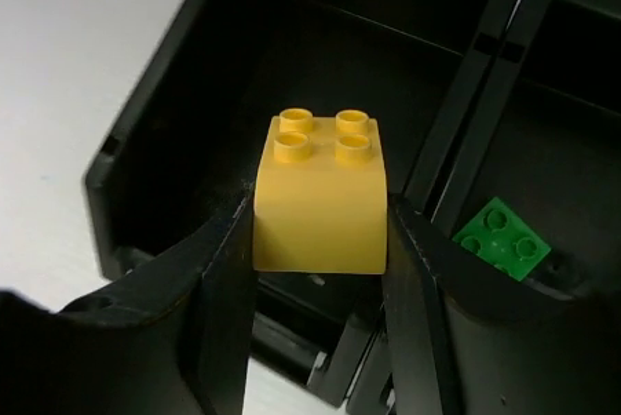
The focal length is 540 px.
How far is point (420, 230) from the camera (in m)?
0.11
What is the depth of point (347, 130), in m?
0.15
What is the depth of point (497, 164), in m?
0.25
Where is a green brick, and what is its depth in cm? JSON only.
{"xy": [496, 233], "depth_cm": 22.6}
